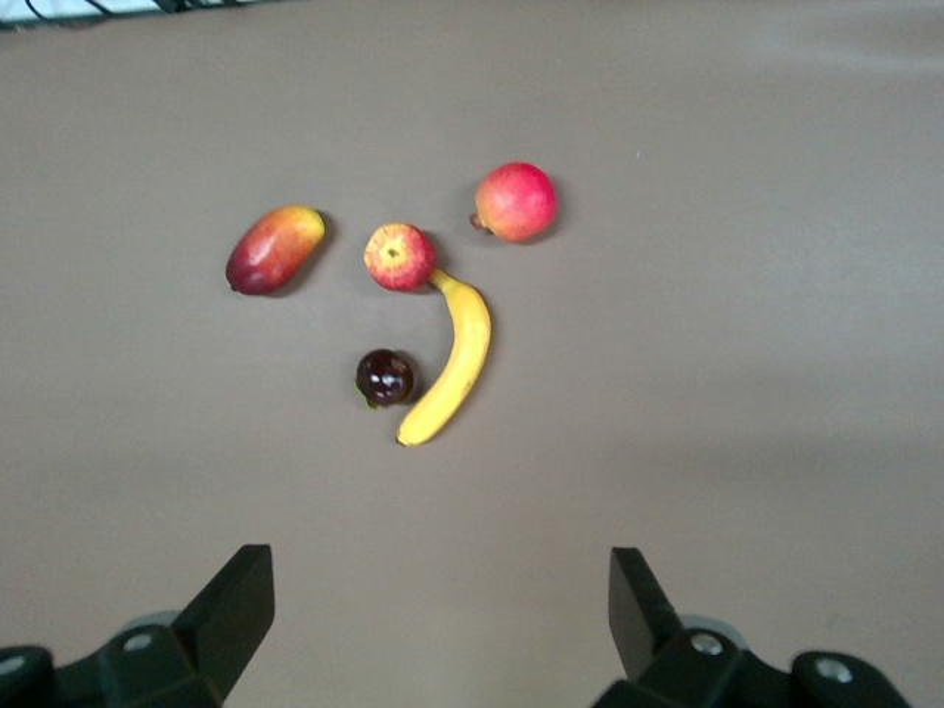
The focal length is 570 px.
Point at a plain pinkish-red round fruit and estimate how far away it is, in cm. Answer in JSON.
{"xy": [516, 198], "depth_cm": 54.1}
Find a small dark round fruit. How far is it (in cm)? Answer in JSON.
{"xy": [385, 375], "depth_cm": 58.8}
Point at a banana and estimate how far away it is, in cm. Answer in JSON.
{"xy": [440, 401], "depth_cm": 59.6}
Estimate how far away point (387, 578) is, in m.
0.654
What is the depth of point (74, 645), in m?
0.711
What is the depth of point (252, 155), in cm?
64.1
